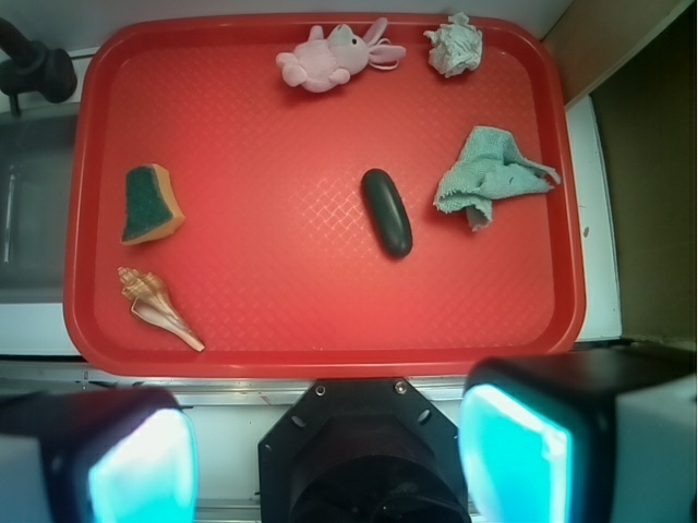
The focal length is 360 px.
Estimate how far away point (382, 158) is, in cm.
32.1
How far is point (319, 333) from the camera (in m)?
0.308
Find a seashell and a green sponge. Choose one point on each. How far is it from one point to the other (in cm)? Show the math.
Seashell: at (158, 308), depth ≈ 29.0 cm
Green sponge: at (148, 203), depth ≈ 29.4 cm
Difference across the image ≈ 8.8 cm
Depth difference = 29.4 - 29.0 = 0.4 cm
Total distance = √(difference across the image² + depth difference²) = √(8.8² + 0.4²) = 8.8 cm
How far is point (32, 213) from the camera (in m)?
0.323
